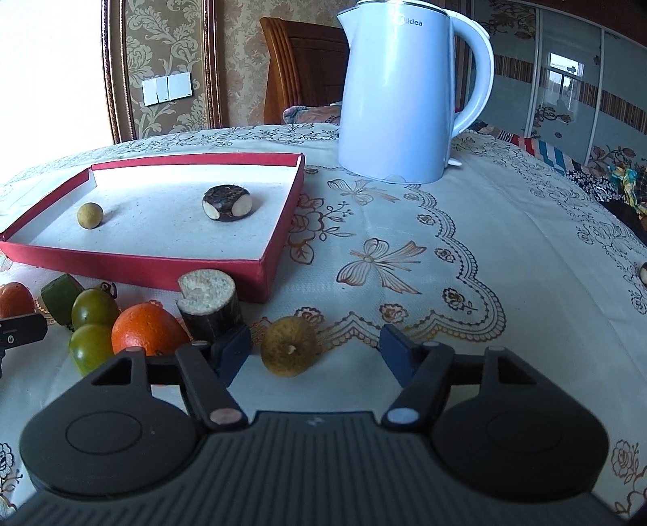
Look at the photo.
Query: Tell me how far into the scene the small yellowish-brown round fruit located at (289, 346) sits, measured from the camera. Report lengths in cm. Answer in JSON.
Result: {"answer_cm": 13.7}
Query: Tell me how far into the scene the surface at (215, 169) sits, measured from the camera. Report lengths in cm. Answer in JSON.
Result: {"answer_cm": 32.9}
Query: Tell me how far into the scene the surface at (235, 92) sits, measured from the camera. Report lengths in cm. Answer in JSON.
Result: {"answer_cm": 104.6}
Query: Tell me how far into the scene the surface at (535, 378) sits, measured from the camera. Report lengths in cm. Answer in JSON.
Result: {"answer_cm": 6.1}
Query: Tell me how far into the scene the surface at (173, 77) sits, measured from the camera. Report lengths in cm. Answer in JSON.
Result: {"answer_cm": 79.8}
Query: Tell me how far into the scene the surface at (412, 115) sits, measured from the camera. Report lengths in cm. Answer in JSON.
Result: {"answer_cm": 30.9}
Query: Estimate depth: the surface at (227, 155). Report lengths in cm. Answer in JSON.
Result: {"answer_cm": 32.1}
